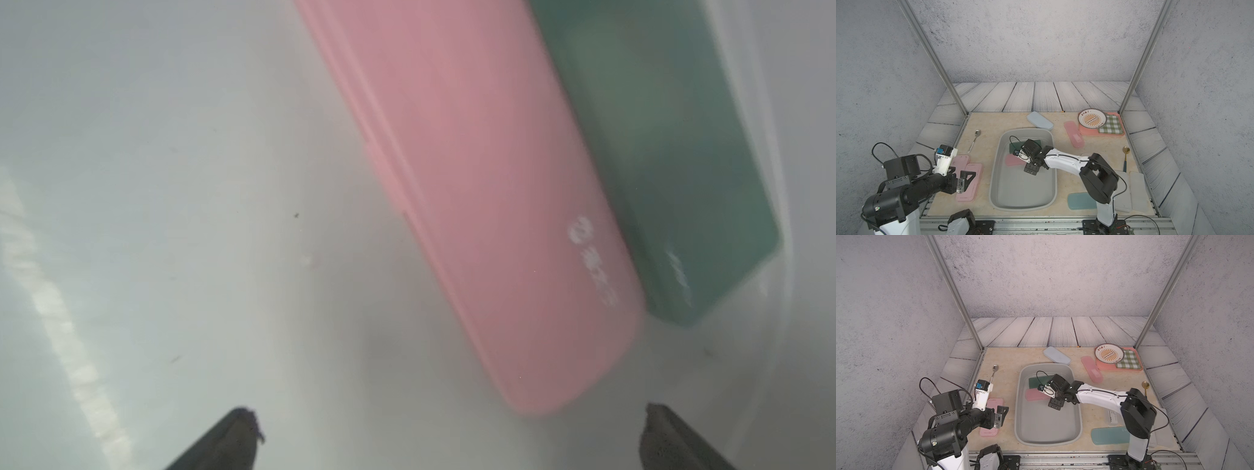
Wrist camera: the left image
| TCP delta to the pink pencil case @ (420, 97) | 1.2cm to the left, 5.0cm up and 6.8cm forward |
